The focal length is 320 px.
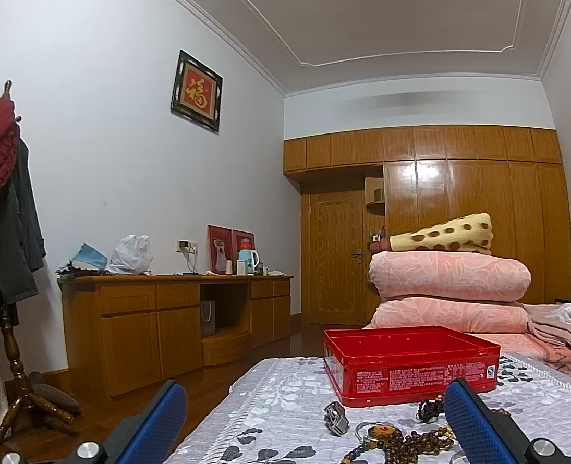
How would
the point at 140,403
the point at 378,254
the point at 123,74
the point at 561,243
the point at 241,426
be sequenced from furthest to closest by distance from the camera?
1. the point at 561,243
2. the point at 123,74
3. the point at 140,403
4. the point at 378,254
5. the point at 241,426

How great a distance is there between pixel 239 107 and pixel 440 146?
2.34m

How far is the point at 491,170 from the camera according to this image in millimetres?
3104

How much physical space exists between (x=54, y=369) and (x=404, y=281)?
6.268 feet

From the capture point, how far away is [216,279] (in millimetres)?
2125

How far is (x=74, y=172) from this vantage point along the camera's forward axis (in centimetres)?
165.6

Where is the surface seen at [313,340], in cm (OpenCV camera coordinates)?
(26.3, 105.4, 298.9)

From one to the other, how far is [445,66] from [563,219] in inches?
93.79

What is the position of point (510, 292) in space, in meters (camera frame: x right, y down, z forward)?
(0.834, 0.193, 0.963)

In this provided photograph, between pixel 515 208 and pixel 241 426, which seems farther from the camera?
pixel 515 208

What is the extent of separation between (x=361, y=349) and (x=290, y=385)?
0.19 meters

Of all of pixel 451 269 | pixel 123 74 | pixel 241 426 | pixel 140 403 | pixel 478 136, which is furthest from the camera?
pixel 478 136

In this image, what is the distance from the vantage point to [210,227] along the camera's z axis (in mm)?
2852

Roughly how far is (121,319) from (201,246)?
1322mm

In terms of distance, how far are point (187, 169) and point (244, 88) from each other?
1.45 metres

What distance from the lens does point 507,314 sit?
953mm

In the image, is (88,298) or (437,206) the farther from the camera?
(437,206)

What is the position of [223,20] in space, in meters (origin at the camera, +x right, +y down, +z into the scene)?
(-0.697, -2.293, 2.847)

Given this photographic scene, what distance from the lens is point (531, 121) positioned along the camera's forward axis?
2991 mm

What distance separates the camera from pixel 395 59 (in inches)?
135.54

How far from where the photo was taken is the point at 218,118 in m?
3.03

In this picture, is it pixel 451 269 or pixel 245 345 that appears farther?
pixel 245 345

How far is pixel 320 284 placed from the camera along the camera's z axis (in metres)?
4.28
